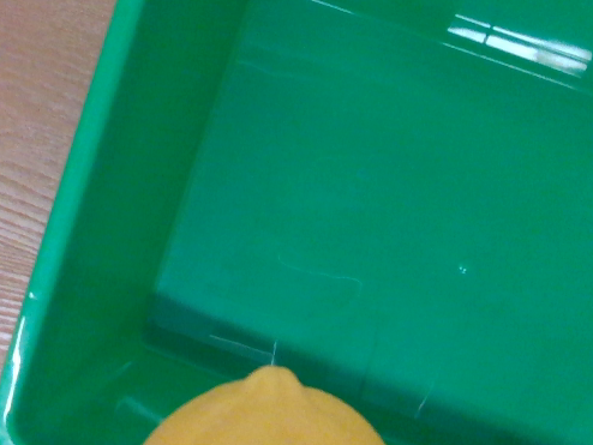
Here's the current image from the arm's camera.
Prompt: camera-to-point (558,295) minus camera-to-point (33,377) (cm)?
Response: 10.4

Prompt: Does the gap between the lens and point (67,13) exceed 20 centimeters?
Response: Yes.

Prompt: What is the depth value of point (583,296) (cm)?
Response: 43.8

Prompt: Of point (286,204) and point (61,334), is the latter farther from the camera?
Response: No.

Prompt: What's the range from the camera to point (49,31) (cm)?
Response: 44.7

